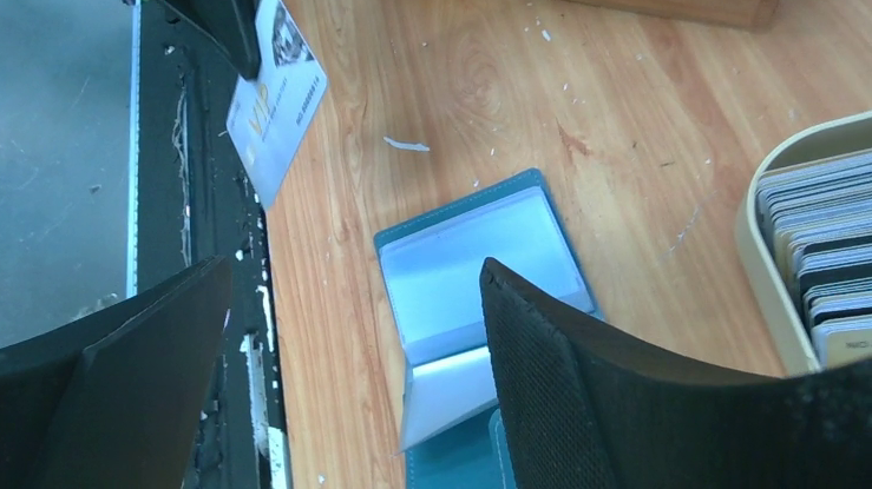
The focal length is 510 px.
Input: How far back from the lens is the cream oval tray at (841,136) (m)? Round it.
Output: Roughly 0.19 m.
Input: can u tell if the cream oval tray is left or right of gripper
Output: Right.
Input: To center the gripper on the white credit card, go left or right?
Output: Left.
